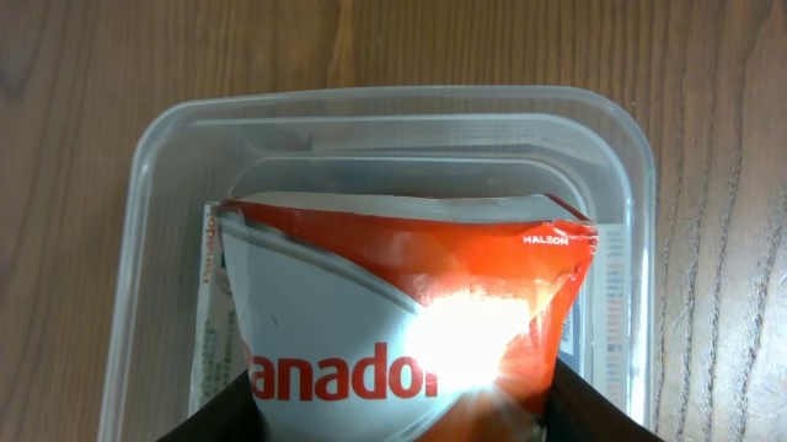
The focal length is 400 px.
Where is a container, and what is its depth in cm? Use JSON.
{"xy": [446, 141], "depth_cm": 19.3}
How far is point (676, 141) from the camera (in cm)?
16.4
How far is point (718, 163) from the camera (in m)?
0.160
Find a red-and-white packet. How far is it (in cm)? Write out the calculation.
Position in the image: (406, 294)
Opposite edges: (239, 316), (562, 319)
Size in the image = sqrt((562 - 239)^2 + (319 - 316)^2) = 323 px
Real size ≈ 5.6 cm
Distance = focal length * real size / size in the image = 400 * 5.6 / 323 = 6.9 cm
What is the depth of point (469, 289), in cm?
6.6
